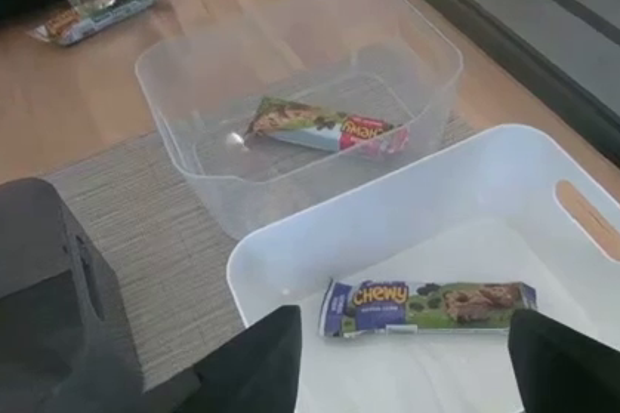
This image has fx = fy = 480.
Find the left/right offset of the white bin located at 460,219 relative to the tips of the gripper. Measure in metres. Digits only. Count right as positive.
0.060
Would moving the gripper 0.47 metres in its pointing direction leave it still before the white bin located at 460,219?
Nope.
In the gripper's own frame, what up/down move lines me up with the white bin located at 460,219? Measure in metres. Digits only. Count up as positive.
-0.036
